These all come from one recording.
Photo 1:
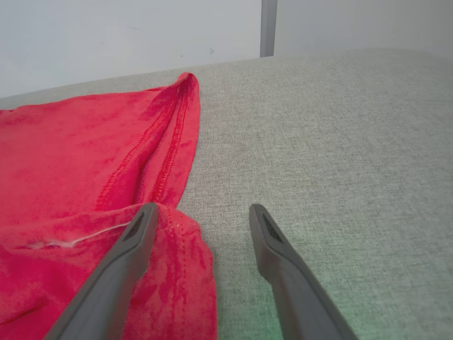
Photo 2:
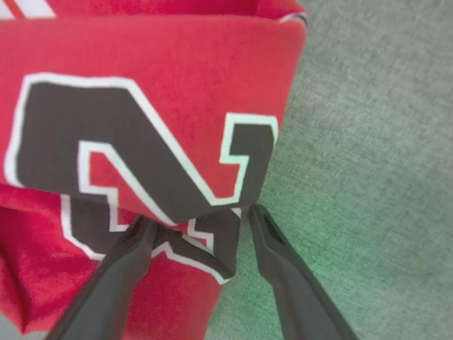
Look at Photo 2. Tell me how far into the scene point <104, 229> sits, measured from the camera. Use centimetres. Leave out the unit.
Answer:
9.1
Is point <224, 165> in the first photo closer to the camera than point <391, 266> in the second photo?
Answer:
no
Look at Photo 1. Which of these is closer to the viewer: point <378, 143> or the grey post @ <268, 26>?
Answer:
point <378, 143>
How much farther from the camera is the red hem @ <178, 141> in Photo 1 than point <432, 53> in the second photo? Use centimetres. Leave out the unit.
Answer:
7.7
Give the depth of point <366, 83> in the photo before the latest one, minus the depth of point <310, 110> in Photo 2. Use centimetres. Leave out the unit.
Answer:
13.2
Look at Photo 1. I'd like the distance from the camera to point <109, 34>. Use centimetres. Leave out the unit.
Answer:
44.8
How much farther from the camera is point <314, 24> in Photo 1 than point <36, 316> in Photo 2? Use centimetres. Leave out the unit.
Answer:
39.0
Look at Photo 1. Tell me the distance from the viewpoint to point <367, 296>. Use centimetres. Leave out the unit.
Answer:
10.4
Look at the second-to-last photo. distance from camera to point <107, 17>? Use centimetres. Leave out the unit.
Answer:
42.7
